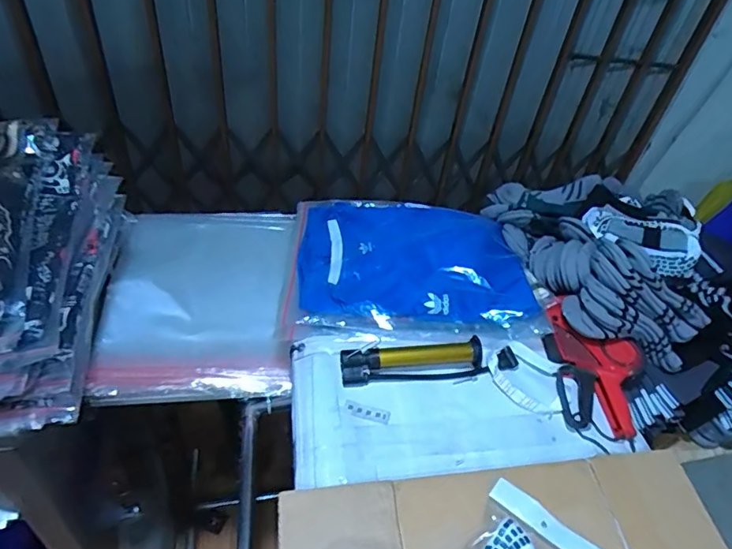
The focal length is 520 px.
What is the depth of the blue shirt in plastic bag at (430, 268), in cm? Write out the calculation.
Endpoints: (283, 304), (543, 306)
Actual size ≈ 41.5 cm
Apparent size = √((543 - 283)² + (306 - 304)²) = 260 px
Depth = focal length × actual size / apparent size = 520 × 41.5 / 260 = 83.0 cm
